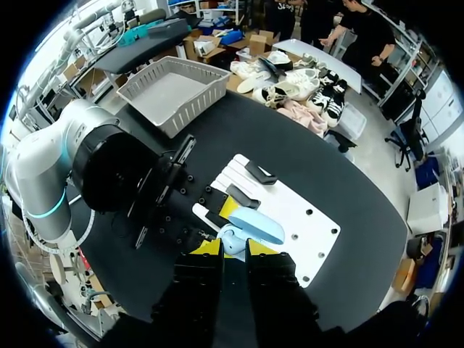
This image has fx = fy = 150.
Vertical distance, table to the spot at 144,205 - 18 cm
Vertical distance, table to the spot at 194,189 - 17 cm
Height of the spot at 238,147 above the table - 0 cm
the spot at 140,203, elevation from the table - 18 cm
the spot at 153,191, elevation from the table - 18 cm
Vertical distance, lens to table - 31 cm
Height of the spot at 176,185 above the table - 18 cm
